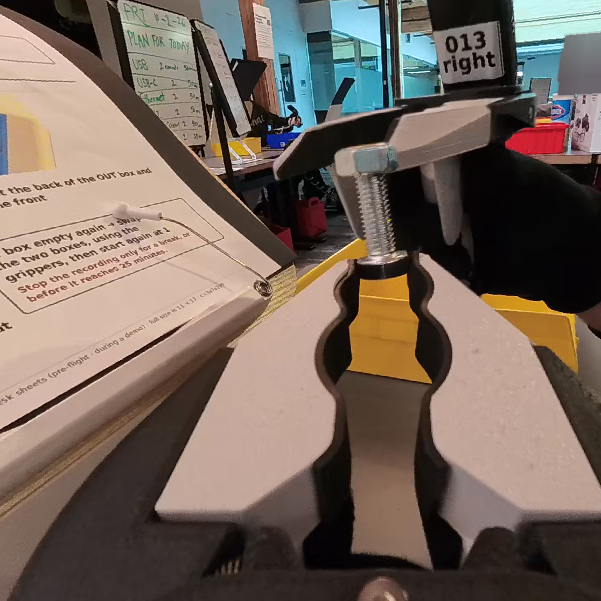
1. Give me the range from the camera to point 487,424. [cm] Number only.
7.1
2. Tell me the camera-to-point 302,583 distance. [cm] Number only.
5.2
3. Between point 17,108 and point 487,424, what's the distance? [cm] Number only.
31.2
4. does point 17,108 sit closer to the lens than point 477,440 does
No.
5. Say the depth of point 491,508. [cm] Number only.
5.9
